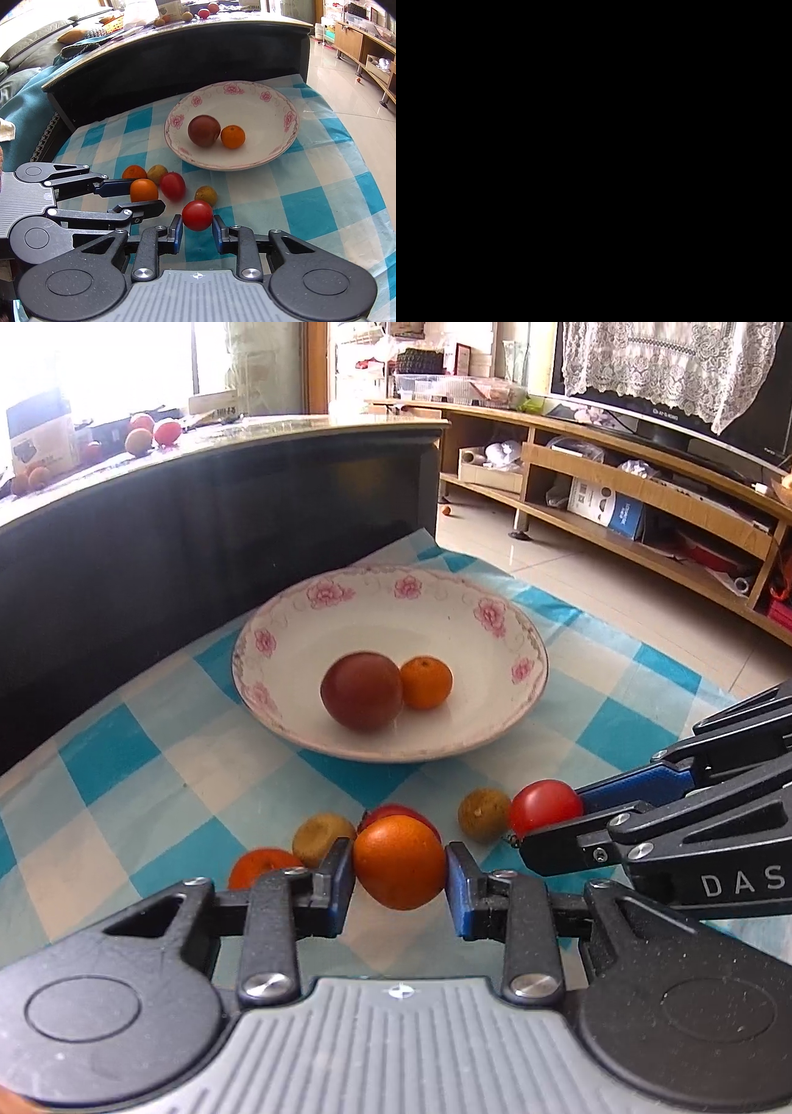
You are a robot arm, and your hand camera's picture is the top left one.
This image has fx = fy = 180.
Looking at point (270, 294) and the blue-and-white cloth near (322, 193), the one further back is the blue-and-white cloth near (322, 193).
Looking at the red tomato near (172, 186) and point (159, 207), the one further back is the red tomato near (172, 186).
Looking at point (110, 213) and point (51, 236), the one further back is point (110, 213).
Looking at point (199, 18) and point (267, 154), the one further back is point (199, 18).
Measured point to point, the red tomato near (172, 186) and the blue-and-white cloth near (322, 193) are 17 cm apart.
